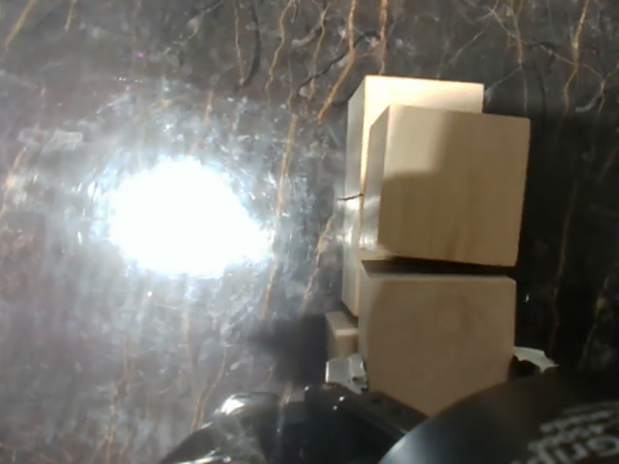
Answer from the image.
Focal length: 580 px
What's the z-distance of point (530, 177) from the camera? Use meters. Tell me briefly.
Depth: 0.295 m.

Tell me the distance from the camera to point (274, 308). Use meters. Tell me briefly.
Roughly 0.286 m from the viewpoint.

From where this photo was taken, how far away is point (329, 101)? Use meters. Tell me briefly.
Approximately 0.286 m.

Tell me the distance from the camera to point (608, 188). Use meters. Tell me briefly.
Estimated at 0.298 m.

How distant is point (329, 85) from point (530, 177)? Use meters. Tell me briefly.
About 0.112 m apart.

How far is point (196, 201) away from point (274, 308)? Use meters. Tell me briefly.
Around 0.064 m.

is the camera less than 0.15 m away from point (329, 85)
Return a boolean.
False

